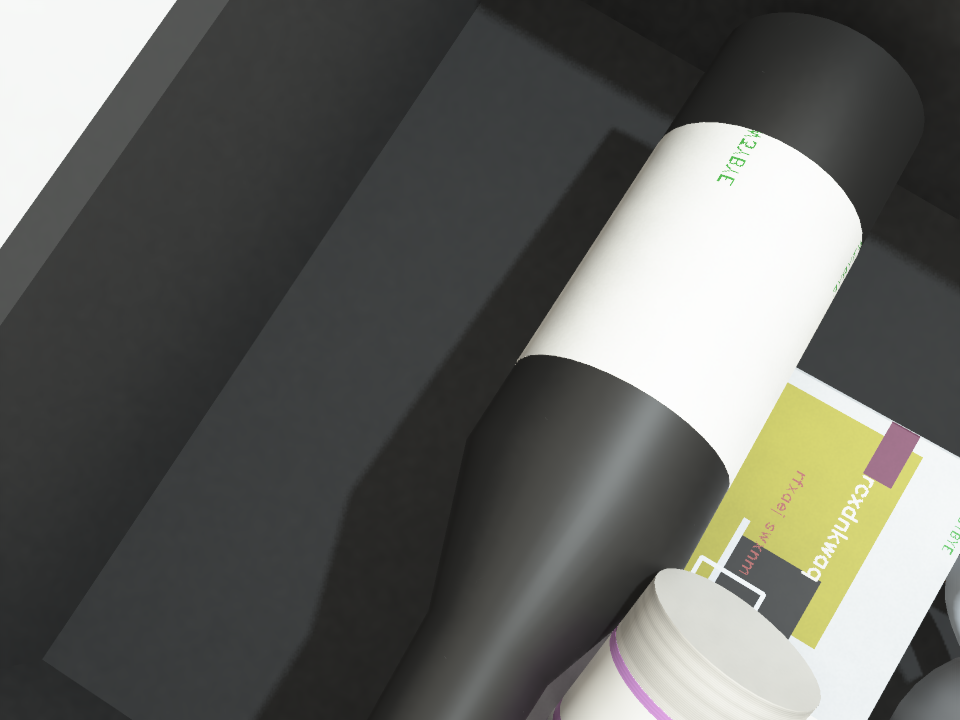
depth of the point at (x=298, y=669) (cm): 38.6
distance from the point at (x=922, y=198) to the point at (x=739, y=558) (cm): 15.9
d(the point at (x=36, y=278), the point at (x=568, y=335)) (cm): 11.7
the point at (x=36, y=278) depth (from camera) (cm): 23.7
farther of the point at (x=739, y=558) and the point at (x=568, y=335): point at (x=739, y=558)
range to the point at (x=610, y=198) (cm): 41.1
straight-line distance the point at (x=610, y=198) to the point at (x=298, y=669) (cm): 18.6
